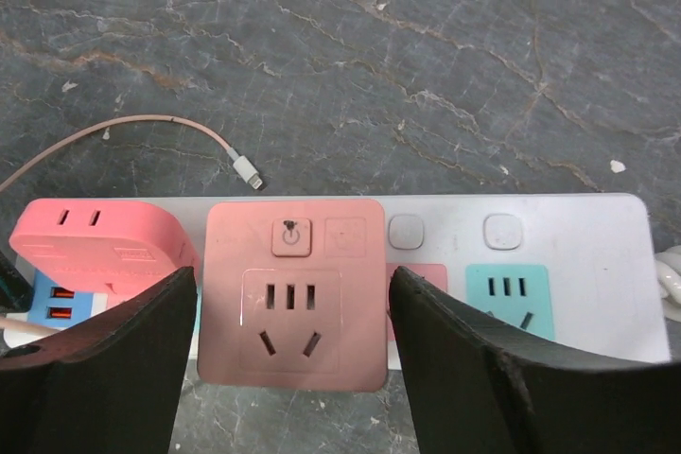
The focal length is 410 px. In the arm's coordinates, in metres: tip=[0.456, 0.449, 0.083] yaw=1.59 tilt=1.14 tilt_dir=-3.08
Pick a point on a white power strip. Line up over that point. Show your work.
White power strip: pixel (578, 234)
Going straight down, the gripper lands at: (292, 274)
Error right in the picture: about 0.120 m
Error up in the picture: about 0.020 m
Picture right, in the arm's axes = (cos(yaw), sin(yaw)) = (cos(1.59), sin(1.59)) = (-0.019, 1.000)
Picture up, in the arm's axes = (-sin(yaw), cos(yaw)) = (-1.000, -0.019)
Move = error right * picture right + error up * picture up = 0.120 * (-0.019, 1.000) + 0.020 * (-1.000, -0.019) = (-0.022, 0.120) m
Goal = tip + move = (0.456, 0.449) + (-0.022, 0.120) = (0.434, 0.569) m
Length of the move = sqrt((-0.022)^2 + 0.120^2) = 0.122 m
Lined up before moving (within 0.02 m)? 0.122 >= 0.02, so no
